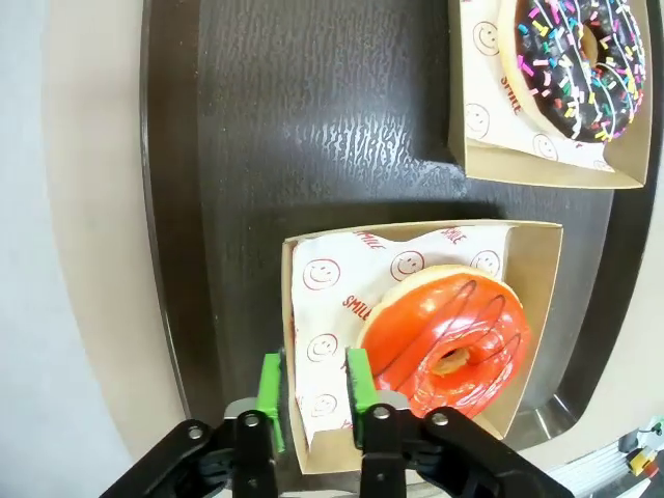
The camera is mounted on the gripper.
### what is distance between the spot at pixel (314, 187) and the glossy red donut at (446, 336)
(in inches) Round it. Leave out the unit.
4

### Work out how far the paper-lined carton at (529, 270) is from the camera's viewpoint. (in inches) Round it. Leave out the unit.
7

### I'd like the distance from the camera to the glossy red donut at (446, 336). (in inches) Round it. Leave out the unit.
7

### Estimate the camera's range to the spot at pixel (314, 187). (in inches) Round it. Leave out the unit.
7

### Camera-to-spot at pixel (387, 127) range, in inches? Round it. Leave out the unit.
7

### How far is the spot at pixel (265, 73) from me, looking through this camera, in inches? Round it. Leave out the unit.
6

